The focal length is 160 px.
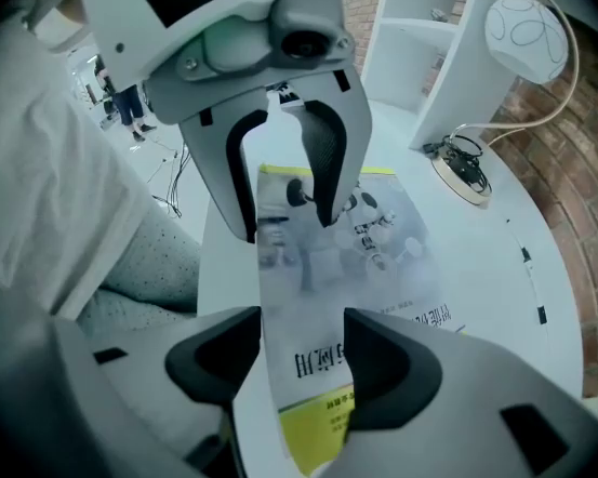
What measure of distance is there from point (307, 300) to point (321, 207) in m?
0.075

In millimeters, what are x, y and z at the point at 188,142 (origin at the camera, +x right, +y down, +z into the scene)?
(-72, -62, 85)

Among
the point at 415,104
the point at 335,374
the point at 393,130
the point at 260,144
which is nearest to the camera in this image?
the point at 335,374

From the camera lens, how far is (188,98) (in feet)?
0.216

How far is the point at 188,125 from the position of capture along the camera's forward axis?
78mm

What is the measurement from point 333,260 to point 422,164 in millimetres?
281

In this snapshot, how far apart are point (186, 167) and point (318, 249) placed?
1.468m

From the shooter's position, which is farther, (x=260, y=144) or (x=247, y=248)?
(x=260, y=144)

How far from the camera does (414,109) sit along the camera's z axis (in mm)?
381

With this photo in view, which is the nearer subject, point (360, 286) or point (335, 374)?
point (335, 374)

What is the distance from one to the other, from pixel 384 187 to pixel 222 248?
201mm

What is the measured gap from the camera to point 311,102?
85 millimetres

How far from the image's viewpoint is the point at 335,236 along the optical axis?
0.492ft

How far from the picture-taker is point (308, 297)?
4.87 inches

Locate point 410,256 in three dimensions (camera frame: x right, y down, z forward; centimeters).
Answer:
(11.0, 1.9, 14.2)

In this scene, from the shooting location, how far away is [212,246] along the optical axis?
0.156 metres

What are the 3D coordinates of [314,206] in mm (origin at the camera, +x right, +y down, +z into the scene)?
(15, -34, 164)

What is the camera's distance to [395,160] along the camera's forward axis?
0.798 feet

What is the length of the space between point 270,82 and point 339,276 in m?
0.146

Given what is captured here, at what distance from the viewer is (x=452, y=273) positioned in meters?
0.147

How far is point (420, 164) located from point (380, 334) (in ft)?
1.090

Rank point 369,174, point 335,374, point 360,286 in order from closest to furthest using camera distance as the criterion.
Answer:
1. point 335,374
2. point 360,286
3. point 369,174

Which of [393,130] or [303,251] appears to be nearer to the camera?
[303,251]
